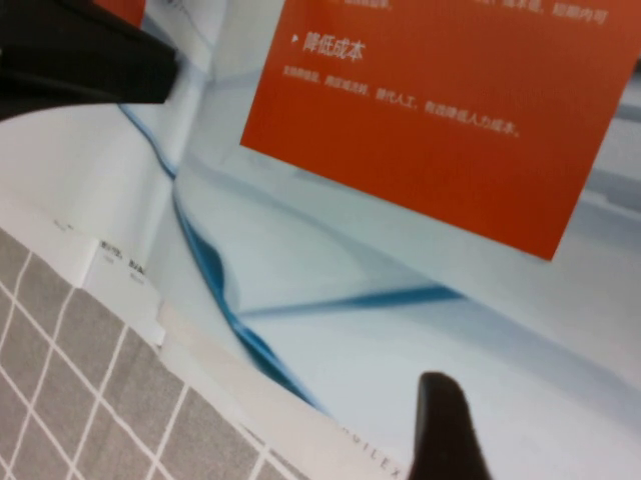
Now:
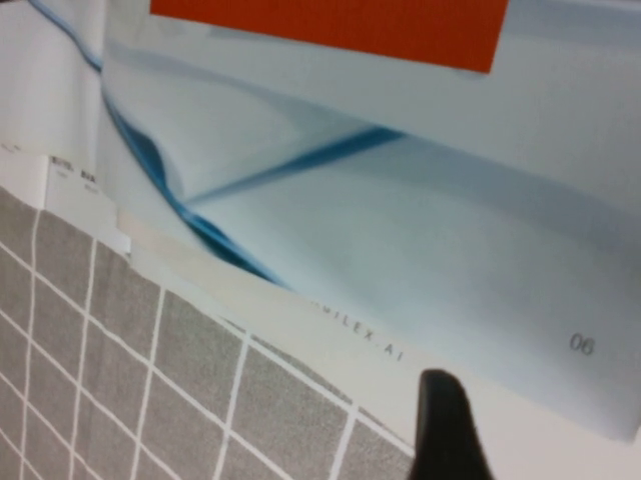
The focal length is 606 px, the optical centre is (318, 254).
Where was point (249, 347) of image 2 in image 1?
[266, 461]
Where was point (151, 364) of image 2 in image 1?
[157, 459]
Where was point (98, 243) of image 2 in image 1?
[129, 329]
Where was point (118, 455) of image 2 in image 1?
out of view
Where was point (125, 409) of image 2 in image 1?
out of view
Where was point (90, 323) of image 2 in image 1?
[101, 406]
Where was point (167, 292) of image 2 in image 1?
[190, 390]
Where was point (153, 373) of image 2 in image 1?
[157, 469]
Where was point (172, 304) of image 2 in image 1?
[193, 402]
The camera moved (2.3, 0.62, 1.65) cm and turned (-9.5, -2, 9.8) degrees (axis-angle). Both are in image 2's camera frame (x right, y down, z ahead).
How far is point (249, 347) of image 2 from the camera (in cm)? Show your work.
Match in image 1: (266, 461)
Lens distortion: small
Corrected for the turn = (266, 461) rotated by (9.5, 2, -9.8) degrees = (315, 358)
Disparity in x = 315 − 249 = 66 px
Pixels from centre = 315 − 318 = -3 px
Depth = (focal length × move right − pixels from centre × move ahead) / disparity = (606 × 2.3 − (-3) × 1.65) / 66 = (1393.8 − (-4.95)) / 66 = 1398.75 / 66 = 21.2 cm
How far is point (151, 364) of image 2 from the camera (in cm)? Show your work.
Match in image 1: (157, 459)
Lens distortion: small
Corrected for the turn = (157, 459) rotated by (9.5, 2, -9.8) degrees = (213, 372)
Disparity in x = 213 − 151 = 62 px
Pixels from centre = 213 − 318 = -105 px
Depth = (focal length × move right − pixels from centre × move ahead) / disparity = (606 × 2.3 − (-105) × 1.65) / 62 = (1393.8 − (-173.25)) / 62 = 1567.05 / 62 = 25.3 cm
